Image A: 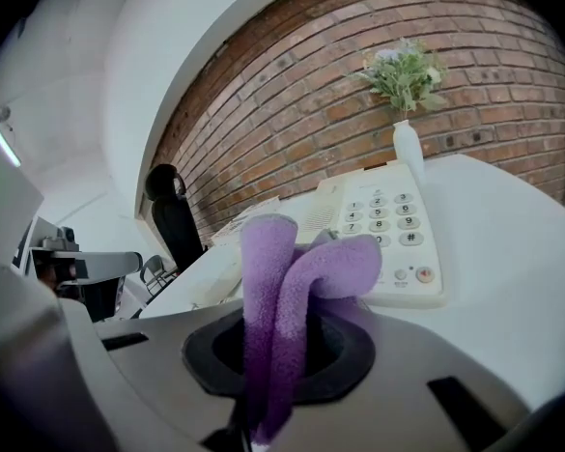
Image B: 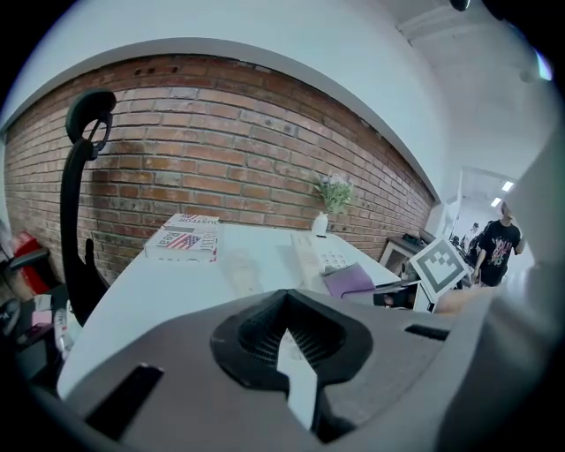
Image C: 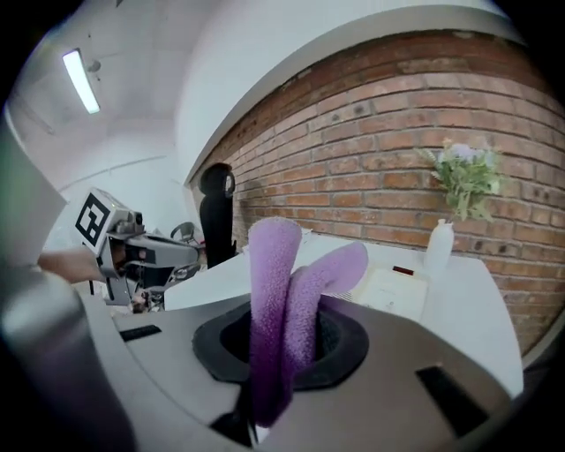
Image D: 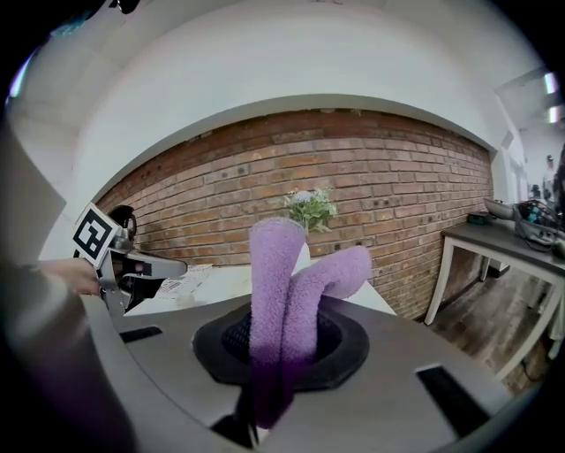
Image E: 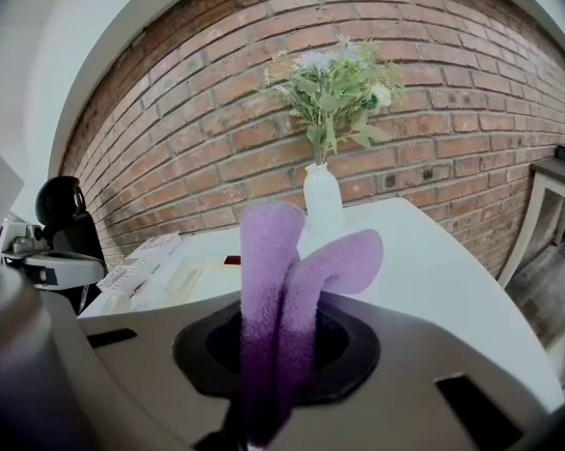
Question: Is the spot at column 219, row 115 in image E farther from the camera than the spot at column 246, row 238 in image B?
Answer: No.

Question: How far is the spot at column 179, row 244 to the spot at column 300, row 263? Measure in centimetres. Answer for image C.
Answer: 32.7 cm.

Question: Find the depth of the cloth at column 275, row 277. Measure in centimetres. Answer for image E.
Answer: 7.2 cm.

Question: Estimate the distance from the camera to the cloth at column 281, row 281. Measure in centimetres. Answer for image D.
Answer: 6.9 cm.

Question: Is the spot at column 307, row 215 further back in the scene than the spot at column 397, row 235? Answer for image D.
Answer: No.

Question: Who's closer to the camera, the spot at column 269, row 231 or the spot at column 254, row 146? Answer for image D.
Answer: The spot at column 269, row 231.

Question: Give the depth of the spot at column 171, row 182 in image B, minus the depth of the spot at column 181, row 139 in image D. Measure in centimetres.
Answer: -8.4 cm.

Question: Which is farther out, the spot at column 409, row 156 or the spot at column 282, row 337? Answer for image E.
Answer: The spot at column 409, row 156.

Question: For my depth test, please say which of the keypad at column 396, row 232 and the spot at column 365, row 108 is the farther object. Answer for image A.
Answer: The spot at column 365, row 108.

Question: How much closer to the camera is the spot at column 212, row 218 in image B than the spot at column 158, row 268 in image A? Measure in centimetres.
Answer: 169.0 cm.

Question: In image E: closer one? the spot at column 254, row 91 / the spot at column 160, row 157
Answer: The spot at column 254, row 91.

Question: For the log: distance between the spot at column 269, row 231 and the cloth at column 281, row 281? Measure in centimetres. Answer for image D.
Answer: 3.6 cm.

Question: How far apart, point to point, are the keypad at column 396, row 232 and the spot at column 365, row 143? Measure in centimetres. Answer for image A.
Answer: 38.5 cm.

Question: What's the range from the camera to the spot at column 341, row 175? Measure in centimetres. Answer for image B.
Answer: 66.8 cm.

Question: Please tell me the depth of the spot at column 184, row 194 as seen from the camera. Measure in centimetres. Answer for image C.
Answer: 242.4 cm.

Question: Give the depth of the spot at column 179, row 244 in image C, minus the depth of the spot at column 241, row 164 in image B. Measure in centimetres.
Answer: -30.8 cm.

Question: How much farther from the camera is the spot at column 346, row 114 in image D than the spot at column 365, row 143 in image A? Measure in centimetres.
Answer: 14.1 cm.

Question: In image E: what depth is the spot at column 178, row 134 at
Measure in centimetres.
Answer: 33.0 cm.

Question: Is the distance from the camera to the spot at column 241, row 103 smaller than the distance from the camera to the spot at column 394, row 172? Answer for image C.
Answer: No.

